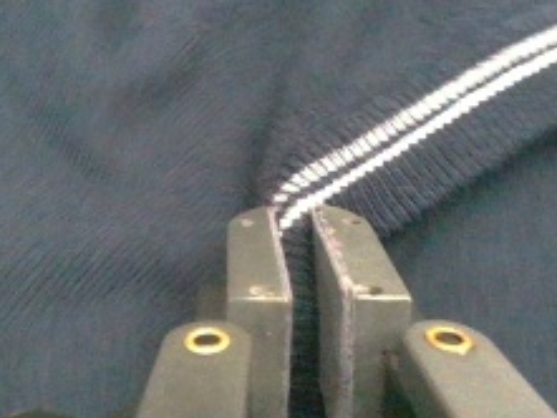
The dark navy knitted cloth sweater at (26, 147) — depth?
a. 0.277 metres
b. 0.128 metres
b.
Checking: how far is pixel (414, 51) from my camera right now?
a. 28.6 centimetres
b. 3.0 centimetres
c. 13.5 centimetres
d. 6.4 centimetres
c.
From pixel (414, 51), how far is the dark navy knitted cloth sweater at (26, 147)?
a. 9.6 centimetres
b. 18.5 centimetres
a.
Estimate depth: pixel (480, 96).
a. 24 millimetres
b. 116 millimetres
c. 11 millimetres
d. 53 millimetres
b.
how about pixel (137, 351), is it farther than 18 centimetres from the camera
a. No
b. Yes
a.
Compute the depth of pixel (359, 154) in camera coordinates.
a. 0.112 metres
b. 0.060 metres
a.
